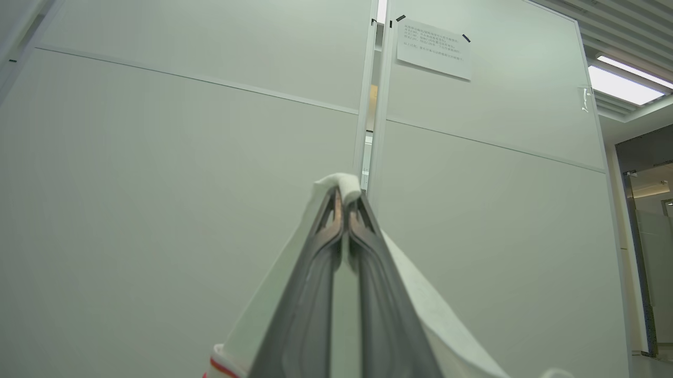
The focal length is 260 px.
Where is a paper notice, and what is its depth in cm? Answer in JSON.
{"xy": [434, 50], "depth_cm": 90.6}
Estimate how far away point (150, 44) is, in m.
0.73
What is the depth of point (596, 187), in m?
0.91
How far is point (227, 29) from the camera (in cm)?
78.7
